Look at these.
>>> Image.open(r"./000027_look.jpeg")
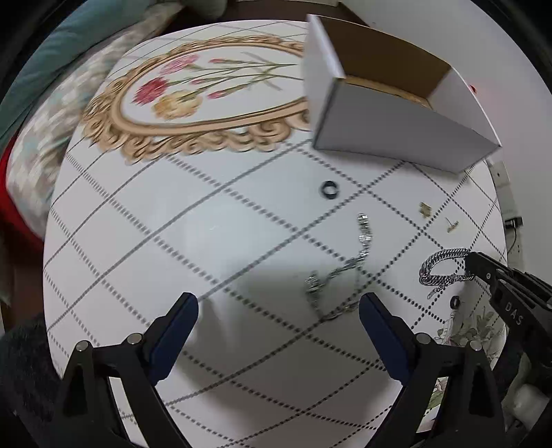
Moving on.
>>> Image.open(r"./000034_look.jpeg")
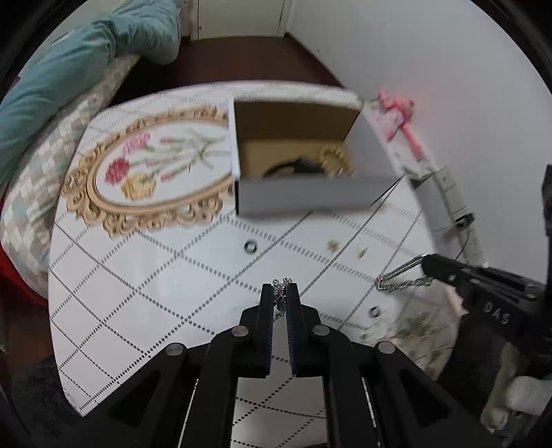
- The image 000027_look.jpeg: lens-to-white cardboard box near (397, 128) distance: 117 millimeters.
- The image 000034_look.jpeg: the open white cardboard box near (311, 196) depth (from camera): 212 millimeters.
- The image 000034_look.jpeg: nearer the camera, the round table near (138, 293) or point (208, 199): The round table near (138, 293).
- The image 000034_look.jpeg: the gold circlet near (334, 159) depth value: 277 millimeters.
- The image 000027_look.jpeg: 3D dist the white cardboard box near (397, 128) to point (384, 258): 95 millimeters.
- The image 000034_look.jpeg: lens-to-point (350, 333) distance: 200 millimeters.
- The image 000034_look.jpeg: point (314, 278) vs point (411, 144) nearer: Point (314, 278).
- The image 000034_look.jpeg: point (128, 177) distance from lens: 220 millimeters.
